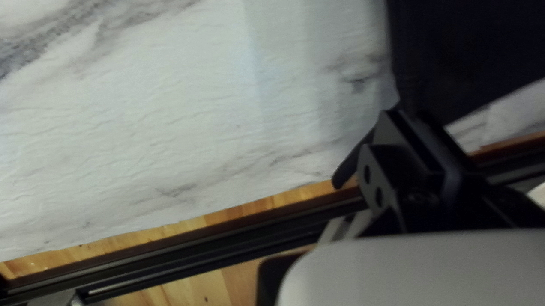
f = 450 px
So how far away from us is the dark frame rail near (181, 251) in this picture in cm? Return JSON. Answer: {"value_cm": 28.4}
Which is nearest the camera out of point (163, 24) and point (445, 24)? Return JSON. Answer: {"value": "point (163, 24)"}
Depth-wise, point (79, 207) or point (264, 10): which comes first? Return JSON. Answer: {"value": "point (264, 10)"}
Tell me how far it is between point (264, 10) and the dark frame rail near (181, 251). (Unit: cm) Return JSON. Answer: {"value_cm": 16.2}
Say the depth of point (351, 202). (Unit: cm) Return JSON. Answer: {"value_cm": 29.5}
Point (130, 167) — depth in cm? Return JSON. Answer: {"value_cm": 23.1}
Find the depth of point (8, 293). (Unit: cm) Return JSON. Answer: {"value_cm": 26.9}
